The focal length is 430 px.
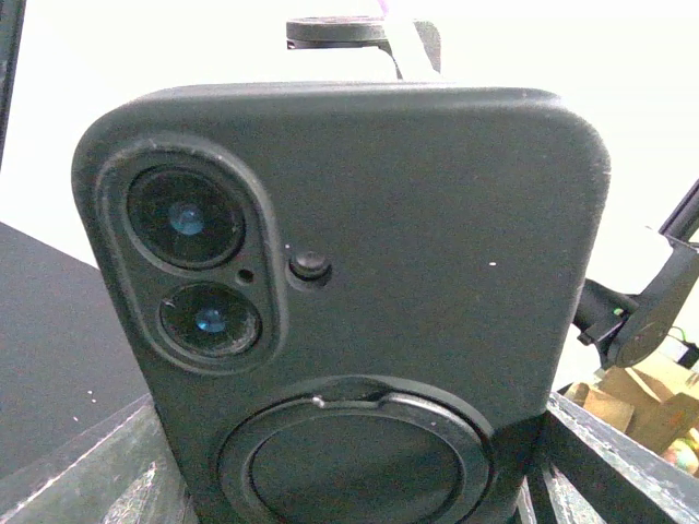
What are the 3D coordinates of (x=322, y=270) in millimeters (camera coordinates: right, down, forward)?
(-4, 1, 67)

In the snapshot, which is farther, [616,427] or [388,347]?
[616,427]

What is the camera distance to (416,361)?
0.08 m

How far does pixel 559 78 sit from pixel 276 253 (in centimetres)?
64.0

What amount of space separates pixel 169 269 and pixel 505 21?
0.63 meters

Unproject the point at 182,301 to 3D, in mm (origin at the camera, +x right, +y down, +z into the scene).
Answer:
(-27, 6, 70)

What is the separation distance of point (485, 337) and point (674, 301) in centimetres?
39.0

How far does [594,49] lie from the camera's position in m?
0.56

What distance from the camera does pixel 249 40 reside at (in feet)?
2.03

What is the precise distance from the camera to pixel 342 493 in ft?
0.31

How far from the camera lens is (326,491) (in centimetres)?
9.3

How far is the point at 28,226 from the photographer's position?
748 millimetres

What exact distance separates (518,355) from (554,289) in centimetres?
1.4

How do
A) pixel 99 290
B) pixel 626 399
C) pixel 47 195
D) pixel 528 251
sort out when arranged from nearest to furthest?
pixel 528 251 < pixel 99 290 < pixel 47 195 < pixel 626 399

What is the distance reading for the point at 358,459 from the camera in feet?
0.29

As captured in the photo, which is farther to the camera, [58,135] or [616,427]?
[616,427]

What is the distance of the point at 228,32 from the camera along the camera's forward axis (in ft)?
2.02

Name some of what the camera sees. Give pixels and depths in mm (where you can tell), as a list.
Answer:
- phone case (437,273): 68 mm
- flat round ring (355,448)
